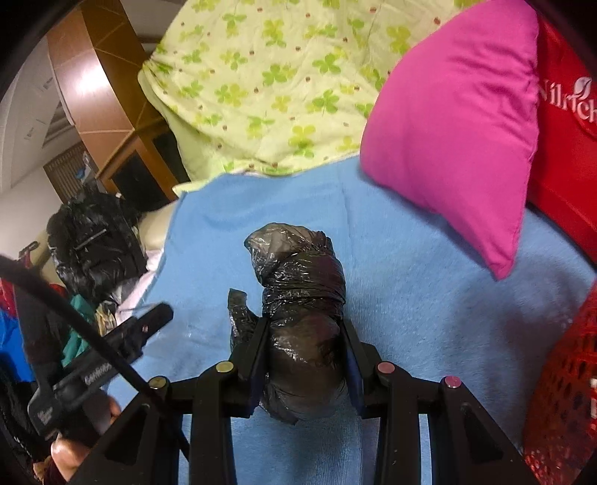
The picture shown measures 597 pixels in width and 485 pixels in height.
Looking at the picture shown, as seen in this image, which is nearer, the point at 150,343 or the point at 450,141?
the point at 450,141

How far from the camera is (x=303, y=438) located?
15.8 cm

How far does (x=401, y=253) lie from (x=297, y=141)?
0.586 m

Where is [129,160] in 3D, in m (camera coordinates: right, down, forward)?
(-0.771, -0.459, 0.730)

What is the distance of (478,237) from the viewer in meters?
0.186

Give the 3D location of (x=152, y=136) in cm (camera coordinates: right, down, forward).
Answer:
(-65.4, -55.5, 72.9)

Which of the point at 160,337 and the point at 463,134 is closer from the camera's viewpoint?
the point at 463,134

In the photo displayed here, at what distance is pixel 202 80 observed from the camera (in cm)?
64.2

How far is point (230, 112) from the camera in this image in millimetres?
702

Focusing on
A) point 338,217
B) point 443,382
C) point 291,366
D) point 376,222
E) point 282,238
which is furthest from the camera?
point 338,217

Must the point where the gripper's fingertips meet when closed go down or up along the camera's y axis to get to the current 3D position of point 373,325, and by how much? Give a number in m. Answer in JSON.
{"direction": "down", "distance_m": 0.024}

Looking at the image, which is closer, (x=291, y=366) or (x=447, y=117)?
(x=291, y=366)

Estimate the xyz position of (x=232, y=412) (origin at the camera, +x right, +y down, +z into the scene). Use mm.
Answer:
(-24, 51, 64)

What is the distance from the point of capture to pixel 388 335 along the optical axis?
0.199m

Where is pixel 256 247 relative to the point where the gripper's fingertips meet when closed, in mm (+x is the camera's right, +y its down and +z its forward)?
(-31, -47, 18)

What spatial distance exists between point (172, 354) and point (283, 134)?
2.302 feet

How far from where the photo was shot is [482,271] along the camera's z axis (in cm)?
19.8

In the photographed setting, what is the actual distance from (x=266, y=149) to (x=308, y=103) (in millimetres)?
235

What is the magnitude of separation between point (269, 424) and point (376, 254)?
0.740 feet

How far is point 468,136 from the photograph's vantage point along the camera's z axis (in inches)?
6.14

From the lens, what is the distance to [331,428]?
15.6cm

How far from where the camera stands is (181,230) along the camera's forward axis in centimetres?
58.4

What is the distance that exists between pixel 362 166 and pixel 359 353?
0.417 meters

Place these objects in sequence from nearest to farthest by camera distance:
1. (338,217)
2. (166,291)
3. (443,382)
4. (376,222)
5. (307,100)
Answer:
1. (443,382)
2. (376,222)
3. (338,217)
4. (166,291)
5. (307,100)

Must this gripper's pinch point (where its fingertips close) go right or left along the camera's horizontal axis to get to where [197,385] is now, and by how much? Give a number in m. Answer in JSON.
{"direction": "left", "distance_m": 0.037}

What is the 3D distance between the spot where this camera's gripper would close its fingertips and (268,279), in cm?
3.4

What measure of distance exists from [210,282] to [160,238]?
0.437 metres
